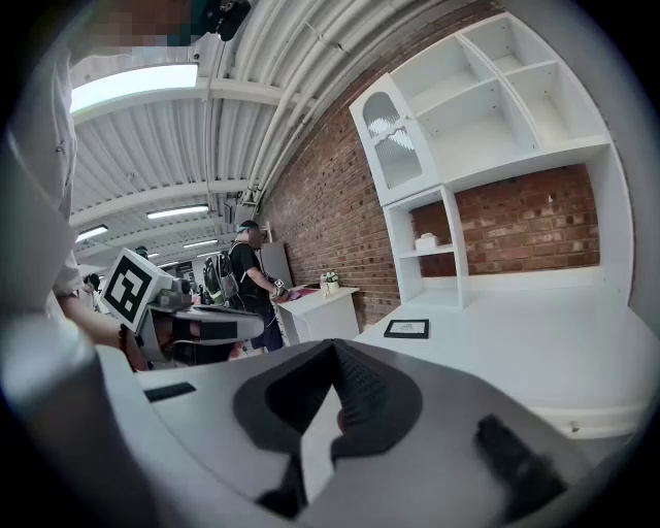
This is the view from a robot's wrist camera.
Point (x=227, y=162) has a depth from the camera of 77.4 in.
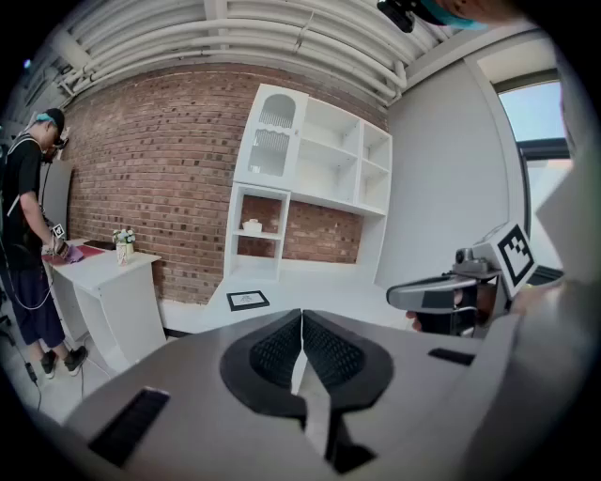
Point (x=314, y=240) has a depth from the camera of 45.2 in.
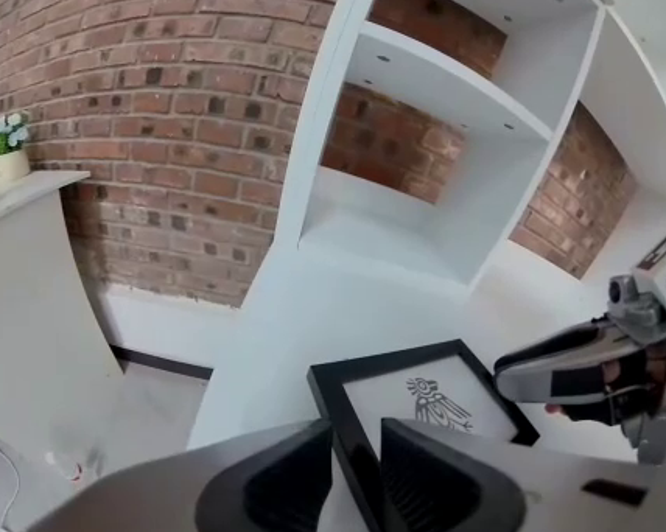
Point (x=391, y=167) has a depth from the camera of 21.2 in.
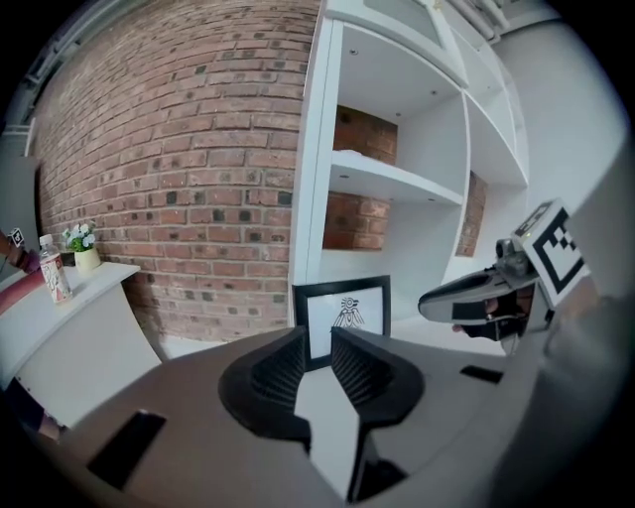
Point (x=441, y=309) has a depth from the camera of 5.1 in.
